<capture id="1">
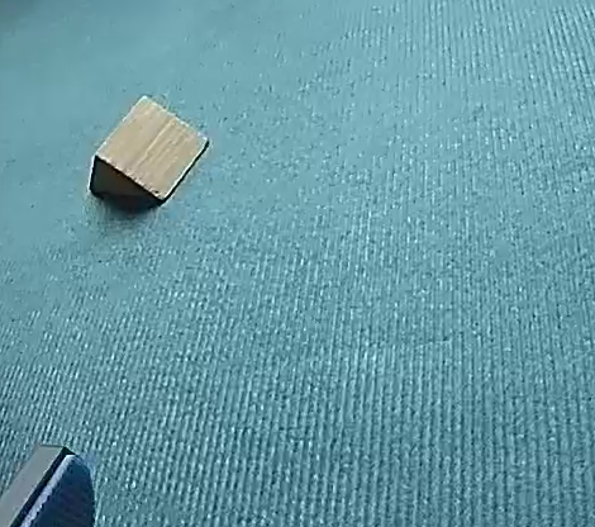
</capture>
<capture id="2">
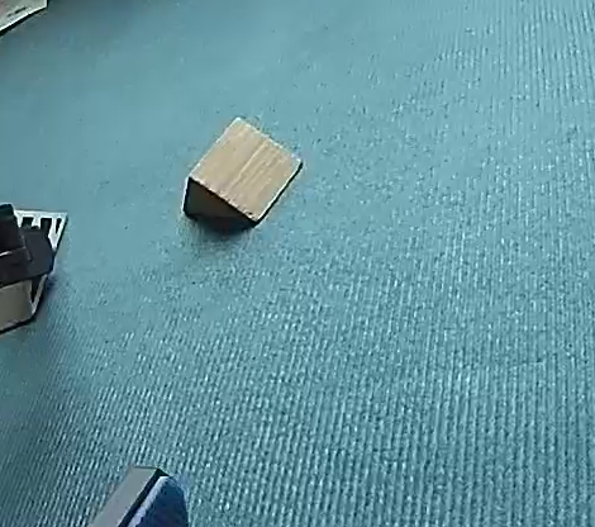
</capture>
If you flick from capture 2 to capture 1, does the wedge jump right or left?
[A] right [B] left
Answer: [B] left
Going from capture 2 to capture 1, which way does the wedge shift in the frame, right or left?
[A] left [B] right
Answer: [A] left
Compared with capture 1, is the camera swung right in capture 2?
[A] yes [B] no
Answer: [B] no
